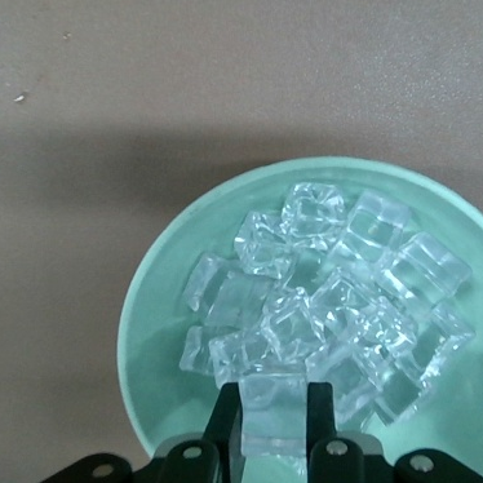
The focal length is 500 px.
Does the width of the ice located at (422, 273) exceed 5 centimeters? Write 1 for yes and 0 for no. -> 0
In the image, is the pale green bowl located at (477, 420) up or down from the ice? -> down
